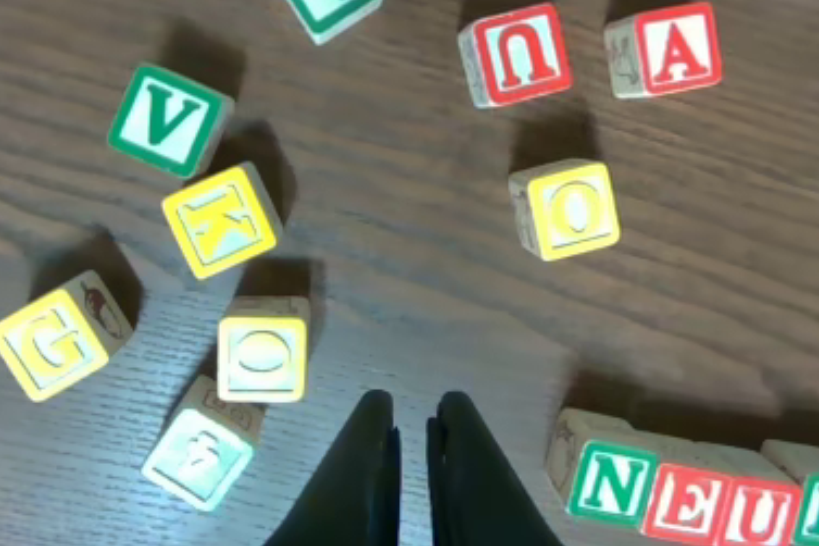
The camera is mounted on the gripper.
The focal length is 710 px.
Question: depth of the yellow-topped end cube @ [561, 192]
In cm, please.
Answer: about 25 centimeters

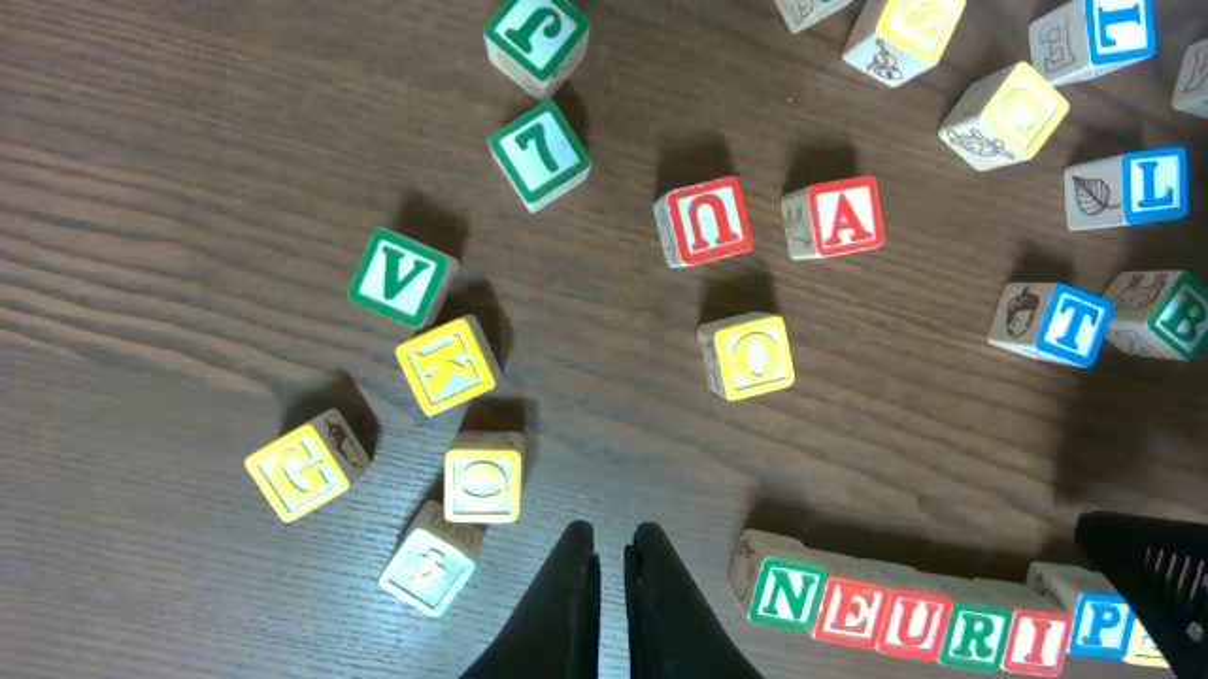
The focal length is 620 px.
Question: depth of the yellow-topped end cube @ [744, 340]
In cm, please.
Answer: about 25 centimeters

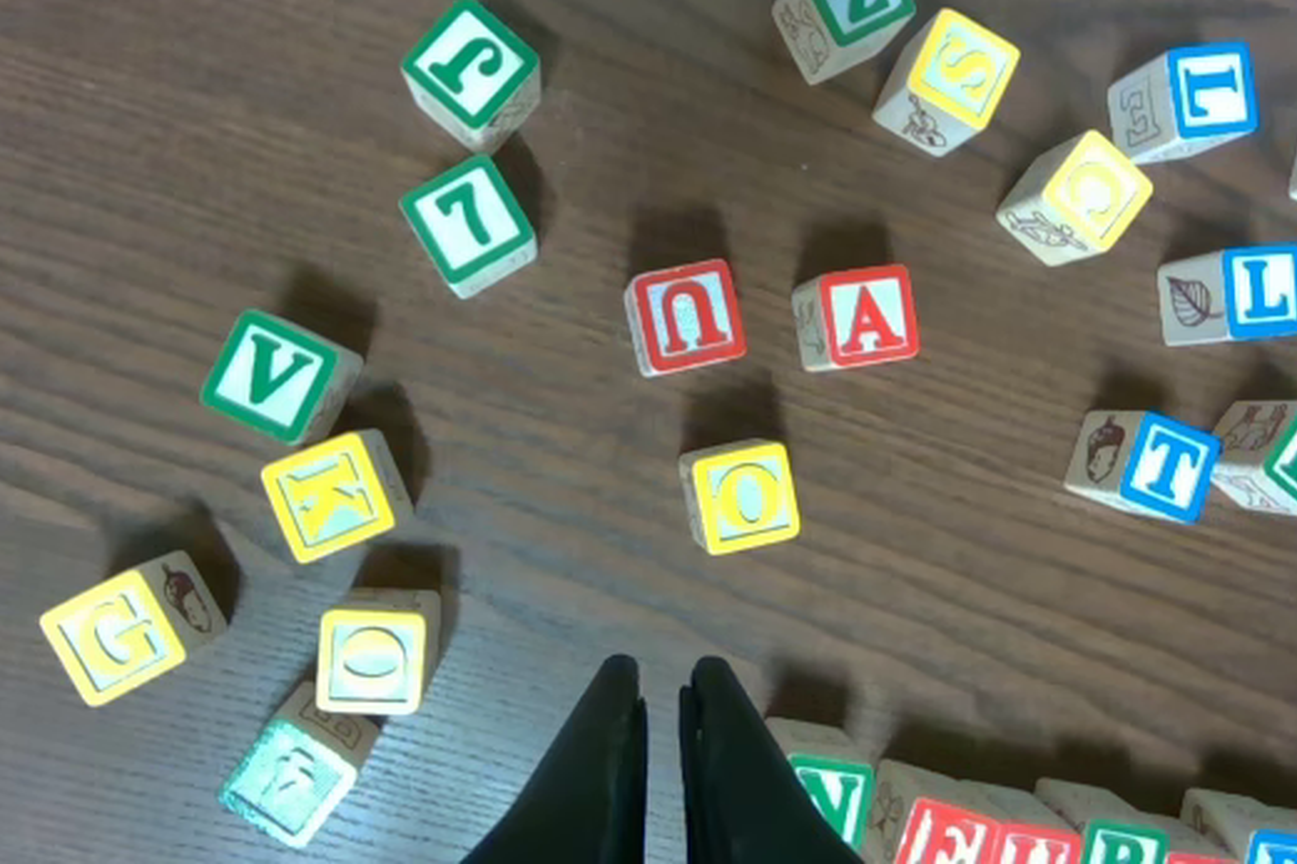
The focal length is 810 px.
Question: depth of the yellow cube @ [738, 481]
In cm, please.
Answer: about 25 centimeters

